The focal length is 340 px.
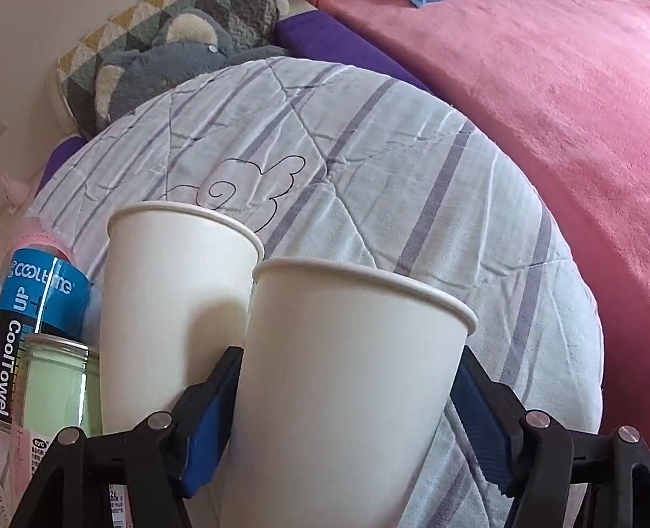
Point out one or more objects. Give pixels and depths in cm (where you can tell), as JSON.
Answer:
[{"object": "folded striped quilt", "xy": [409, 164], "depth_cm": 18.2}, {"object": "blue CoolTowel can", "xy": [27, 330]}, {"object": "green jar", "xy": [56, 380]}]

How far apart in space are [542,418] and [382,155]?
0.532ft

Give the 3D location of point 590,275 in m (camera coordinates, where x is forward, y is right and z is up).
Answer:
(0.314, 0.312, -0.014)

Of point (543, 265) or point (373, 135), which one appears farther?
point (373, 135)

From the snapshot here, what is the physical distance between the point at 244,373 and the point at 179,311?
0.115ft

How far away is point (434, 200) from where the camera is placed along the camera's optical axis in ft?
0.54

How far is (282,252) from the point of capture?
17.3 cm

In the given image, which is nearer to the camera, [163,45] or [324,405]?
[324,405]

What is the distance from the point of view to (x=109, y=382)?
10.1 centimetres

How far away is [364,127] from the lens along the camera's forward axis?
0.21 meters

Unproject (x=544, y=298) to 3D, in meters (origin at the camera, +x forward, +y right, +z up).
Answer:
(0.129, 0.097, -0.016)

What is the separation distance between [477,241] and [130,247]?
148 millimetres

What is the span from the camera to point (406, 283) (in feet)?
0.25

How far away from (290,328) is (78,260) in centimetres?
24.2

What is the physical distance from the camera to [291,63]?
0.933 feet

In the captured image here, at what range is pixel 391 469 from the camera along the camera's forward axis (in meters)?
0.07

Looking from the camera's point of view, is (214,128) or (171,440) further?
(214,128)

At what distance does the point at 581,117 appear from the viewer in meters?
0.36
